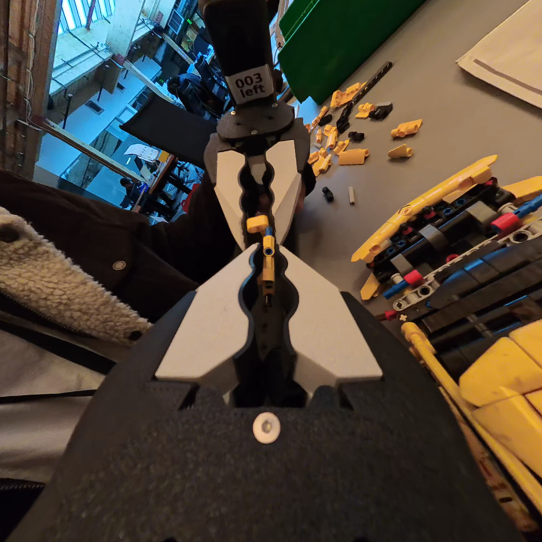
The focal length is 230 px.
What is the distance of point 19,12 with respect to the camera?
10.608 ft

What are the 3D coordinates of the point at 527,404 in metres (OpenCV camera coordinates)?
(0.073, 0.038, 0.065)

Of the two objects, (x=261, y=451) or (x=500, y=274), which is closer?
(x=261, y=451)

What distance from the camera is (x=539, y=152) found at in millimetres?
142

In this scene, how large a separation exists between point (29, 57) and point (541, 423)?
614.9 centimetres

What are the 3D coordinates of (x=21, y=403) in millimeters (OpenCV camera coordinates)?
(-221, 117, 201)

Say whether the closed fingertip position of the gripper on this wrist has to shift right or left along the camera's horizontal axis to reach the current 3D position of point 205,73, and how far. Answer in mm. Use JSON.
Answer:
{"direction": "left", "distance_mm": 1031}

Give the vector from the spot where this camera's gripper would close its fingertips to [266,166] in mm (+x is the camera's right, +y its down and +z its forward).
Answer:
(-3, -74, 43)

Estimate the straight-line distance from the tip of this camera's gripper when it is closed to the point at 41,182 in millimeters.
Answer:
6780

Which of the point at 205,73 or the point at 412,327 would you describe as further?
the point at 205,73

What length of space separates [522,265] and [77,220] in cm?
42.2

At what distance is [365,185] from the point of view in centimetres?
24.1

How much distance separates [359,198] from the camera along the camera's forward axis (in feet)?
0.79

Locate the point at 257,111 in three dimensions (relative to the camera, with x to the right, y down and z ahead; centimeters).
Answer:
(-1.3, -15.1, 21.5)

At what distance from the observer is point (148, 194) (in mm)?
3222

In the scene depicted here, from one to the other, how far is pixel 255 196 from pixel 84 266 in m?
0.23

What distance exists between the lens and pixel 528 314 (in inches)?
3.45

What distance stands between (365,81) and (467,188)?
28.7 cm

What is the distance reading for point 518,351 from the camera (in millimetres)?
70

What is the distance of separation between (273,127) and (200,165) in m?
0.93

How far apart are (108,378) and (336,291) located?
0.08 meters

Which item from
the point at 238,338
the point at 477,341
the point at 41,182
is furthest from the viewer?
the point at 41,182

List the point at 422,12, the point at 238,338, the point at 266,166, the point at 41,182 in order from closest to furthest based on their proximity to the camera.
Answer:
the point at 238,338
the point at 266,166
the point at 422,12
the point at 41,182

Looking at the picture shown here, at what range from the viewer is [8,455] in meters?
0.18

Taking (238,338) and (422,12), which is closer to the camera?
(238,338)

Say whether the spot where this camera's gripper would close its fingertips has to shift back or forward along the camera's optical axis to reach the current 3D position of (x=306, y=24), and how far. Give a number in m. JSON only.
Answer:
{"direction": "forward", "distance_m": 0.154}

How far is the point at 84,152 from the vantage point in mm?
4695
